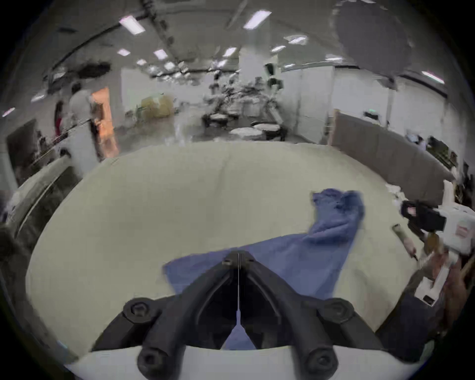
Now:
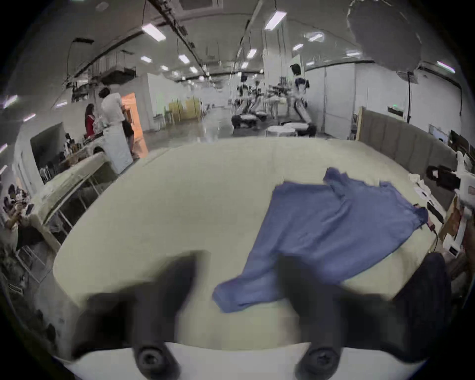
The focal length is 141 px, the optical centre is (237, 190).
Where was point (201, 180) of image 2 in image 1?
[135, 200]
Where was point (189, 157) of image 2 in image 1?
[136, 167]
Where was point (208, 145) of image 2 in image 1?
[160, 151]
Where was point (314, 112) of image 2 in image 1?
[287, 113]
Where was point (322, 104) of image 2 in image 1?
[295, 105]
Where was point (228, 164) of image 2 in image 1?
[170, 178]
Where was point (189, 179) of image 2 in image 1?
[125, 198]
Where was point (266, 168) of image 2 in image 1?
[209, 184]
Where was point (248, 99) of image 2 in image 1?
[219, 98]
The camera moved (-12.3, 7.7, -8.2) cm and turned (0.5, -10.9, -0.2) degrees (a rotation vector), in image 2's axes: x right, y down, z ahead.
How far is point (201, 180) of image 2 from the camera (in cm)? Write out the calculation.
Same point in image 1: (135, 200)
Lens distortion: too large to triangulate
Estimated depth ≈ 53.0 cm
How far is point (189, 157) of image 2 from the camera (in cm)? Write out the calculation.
Same point in image 1: (136, 167)
Lens distortion: too large to triangulate
Estimated depth ≈ 76.7 cm
